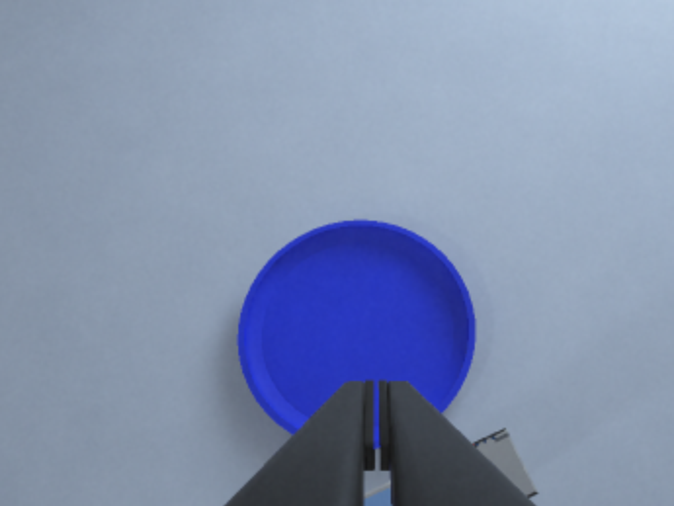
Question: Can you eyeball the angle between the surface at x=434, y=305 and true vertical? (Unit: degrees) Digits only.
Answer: 90

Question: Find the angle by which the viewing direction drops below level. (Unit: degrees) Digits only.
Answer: 63

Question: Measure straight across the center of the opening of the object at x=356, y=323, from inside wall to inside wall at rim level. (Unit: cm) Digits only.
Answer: 12.3

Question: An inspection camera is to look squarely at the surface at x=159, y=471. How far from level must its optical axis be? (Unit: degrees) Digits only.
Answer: 90

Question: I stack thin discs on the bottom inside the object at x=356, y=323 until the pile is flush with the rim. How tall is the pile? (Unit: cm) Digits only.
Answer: 0.8

